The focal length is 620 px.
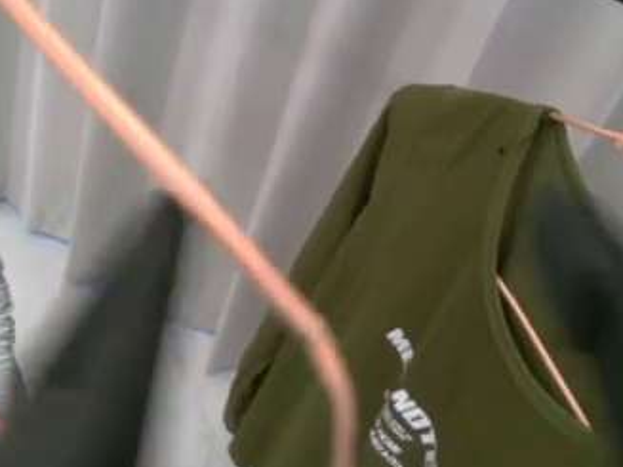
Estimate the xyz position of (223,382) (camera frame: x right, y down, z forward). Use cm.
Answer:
(-20.3, 33.6, 141.4)

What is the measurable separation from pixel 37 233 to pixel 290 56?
35.11 inches

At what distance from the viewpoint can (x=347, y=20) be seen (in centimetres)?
100.8

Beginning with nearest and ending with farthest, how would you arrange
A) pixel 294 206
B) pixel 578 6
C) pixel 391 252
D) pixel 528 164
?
pixel 528 164 → pixel 391 252 → pixel 578 6 → pixel 294 206

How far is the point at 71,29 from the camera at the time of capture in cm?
119.7

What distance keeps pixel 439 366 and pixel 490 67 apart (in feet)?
2.112

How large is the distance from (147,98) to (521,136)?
101.2 centimetres

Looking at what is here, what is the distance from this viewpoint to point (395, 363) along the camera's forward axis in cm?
51.0

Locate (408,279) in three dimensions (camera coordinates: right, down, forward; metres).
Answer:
(0.077, 0.037, 0.501)

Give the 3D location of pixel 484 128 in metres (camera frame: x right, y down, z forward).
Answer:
(0.123, -0.075, 0.439)

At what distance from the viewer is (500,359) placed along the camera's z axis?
1.318 feet

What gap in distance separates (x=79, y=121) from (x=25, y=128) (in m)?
0.209

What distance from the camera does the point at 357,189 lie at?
1.905 ft

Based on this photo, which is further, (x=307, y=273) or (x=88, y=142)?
(x=88, y=142)

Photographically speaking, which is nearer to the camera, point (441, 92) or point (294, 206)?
point (441, 92)

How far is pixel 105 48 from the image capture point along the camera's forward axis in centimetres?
118.8

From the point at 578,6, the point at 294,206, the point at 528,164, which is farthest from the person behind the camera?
the point at 294,206

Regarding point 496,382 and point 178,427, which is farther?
point 178,427

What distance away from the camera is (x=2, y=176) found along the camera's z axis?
1.576 metres

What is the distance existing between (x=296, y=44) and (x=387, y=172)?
0.621 m

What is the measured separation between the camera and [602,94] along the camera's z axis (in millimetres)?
921

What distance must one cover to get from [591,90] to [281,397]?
2.142 feet

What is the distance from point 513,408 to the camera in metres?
0.389
